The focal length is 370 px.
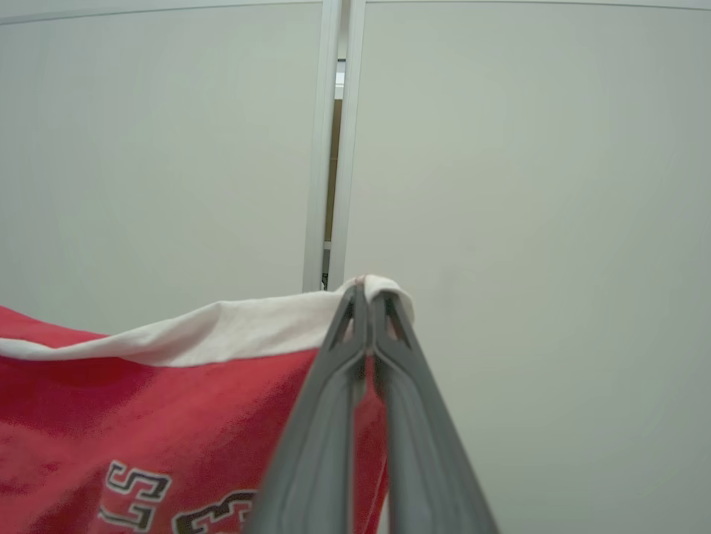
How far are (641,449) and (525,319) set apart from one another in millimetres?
319

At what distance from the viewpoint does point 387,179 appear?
70.6 centimetres

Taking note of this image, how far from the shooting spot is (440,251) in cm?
69.7

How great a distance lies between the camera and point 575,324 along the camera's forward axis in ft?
2.19

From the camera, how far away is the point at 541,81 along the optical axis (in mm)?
652

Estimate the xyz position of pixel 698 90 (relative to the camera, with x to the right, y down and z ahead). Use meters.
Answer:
(0.604, -0.311, 0.609)

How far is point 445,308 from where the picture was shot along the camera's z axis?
2.295 ft

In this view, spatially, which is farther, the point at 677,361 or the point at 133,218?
the point at 133,218

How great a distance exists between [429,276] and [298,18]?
581mm

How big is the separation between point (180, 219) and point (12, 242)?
43.8 cm

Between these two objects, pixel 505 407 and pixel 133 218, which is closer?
pixel 505 407

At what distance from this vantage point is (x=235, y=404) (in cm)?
12.1

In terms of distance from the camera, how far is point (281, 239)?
74.6cm

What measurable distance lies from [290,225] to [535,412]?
1.950 feet

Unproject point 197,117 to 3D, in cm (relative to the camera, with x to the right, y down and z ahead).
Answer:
(-33.1, -31.4, 76.1)

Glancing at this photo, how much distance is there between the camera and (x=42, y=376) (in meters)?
0.16

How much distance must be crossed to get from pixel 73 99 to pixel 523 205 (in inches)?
38.92

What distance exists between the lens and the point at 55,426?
0.16m

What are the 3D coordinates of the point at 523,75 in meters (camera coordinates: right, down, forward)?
(0.308, -0.351, 0.656)

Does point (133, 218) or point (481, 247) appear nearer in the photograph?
point (481, 247)

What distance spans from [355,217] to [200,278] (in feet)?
1.16
